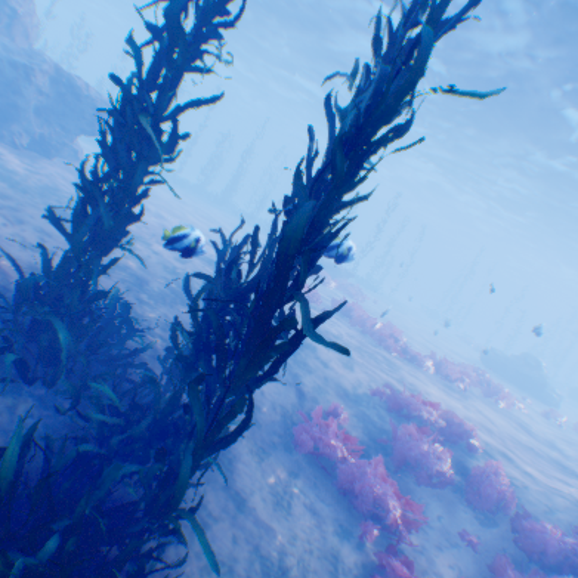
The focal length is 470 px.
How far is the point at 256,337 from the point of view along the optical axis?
4398 millimetres

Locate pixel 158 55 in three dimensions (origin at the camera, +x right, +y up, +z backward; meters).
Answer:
(-1.53, 2.74, -5.69)

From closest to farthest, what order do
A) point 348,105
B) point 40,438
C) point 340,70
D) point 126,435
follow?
1. point 348,105
2. point 40,438
3. point 126,435
4. point 340,70

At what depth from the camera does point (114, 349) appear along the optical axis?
25.1 ft

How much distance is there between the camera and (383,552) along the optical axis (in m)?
7.17

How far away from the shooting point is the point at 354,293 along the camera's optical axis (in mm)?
26899

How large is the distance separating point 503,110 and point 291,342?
26.0m

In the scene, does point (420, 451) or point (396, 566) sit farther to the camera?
point (420, 451)

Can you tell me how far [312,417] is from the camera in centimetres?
901

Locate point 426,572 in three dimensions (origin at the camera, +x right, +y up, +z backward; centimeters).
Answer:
(221, -456, -741)

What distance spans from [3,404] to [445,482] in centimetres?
807

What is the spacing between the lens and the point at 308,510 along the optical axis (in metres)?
7.37

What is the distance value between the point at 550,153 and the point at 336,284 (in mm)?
14877

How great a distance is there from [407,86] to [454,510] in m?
8.22

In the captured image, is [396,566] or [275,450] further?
[275,450]

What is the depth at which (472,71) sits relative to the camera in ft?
76.3

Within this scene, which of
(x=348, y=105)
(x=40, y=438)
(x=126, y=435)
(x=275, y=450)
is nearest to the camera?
(x=348, y=105)

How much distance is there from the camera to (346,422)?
999 centimetres

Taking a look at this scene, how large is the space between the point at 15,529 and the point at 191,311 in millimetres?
2403

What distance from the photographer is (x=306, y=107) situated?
49474mm

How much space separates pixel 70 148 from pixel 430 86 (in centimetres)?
1985

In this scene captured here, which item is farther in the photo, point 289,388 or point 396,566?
point 289,388

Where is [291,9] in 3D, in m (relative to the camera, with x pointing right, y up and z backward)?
(0.20, 16.10, -27.88)
